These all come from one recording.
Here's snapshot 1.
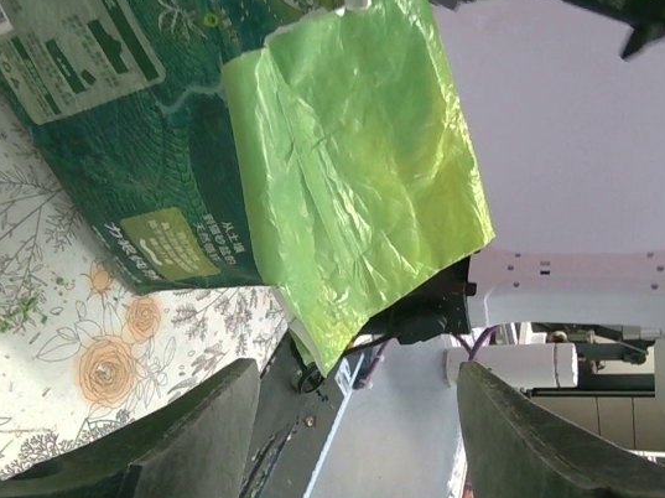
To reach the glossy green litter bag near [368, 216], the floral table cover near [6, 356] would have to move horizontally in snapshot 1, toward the right.
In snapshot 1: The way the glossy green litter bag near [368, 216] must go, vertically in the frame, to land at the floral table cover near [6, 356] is down.
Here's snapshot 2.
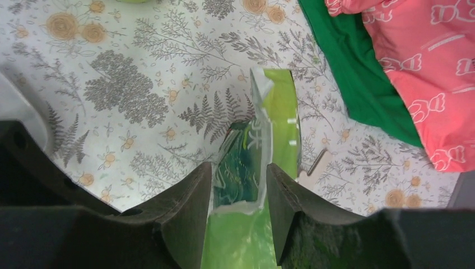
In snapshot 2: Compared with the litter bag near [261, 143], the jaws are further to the left in the image.
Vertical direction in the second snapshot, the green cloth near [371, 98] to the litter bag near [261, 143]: down.
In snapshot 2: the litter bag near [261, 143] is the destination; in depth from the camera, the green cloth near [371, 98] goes closer
